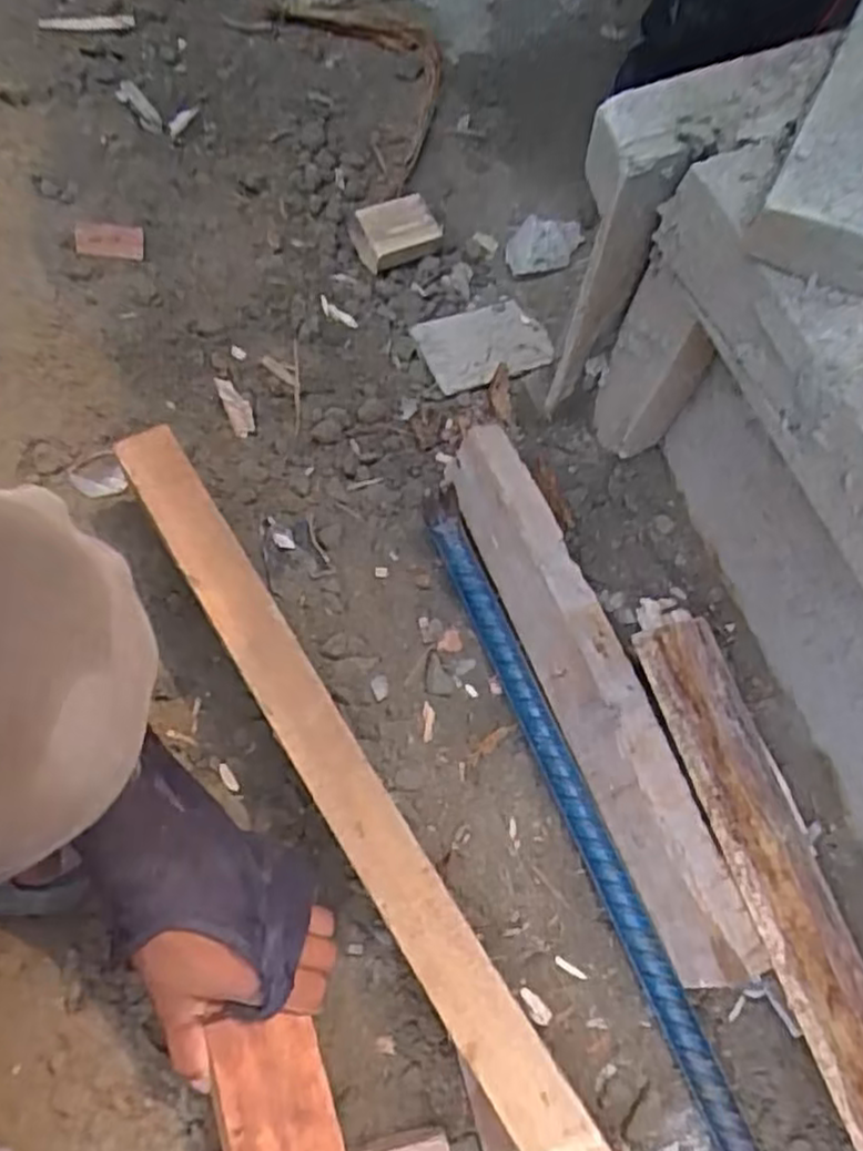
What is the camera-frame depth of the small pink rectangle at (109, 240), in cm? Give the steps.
Edges: (73, 237), (144, 245)
Actual size across the line of sight ~ 6.6 cm
Size in the image = sqrt((144 - 73)**2 + (245 - 237)**2) = 71 px
Focal length ~ 800 px
Depth = focal length * actual size / size in the image = 800 * 6.6 / 71 = 74.4 cm
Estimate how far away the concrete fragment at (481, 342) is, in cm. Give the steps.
Edges: (424, 363), (543, 327)
Actual size across the line of sight ~ 12.4 cm
Size in the image = sqrt((543 - 424)**2 + (363 - 327)**2) = 124 px
Depth = focal length * actual size / size in the image = 800 * 12.4 / 124 = 80.0 cm
